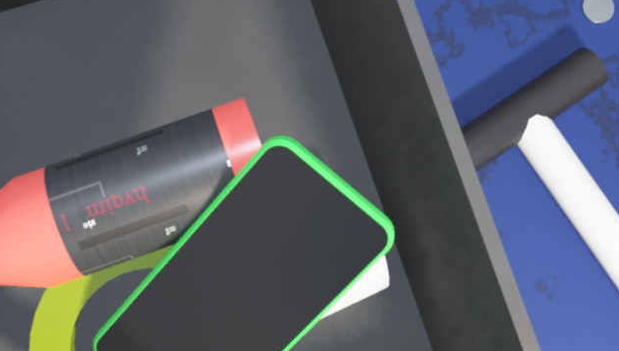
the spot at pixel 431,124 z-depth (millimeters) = 428
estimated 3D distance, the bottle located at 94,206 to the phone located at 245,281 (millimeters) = 72
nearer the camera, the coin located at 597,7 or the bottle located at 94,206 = bottle
